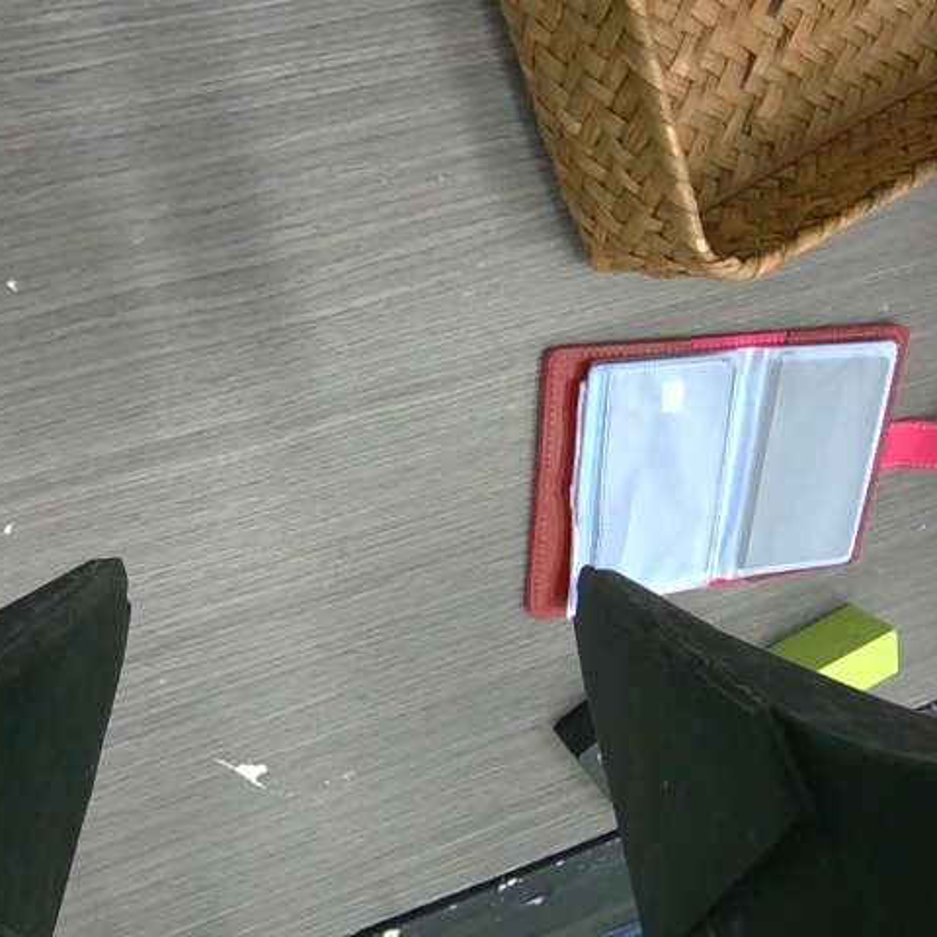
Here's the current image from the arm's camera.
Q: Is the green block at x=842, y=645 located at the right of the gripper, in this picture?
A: yes
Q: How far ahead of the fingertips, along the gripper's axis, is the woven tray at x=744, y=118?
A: 19.0 centimeters
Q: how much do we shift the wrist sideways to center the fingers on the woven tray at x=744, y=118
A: right by 13.3 centimeters
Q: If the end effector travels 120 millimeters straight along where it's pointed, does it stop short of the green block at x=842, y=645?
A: no
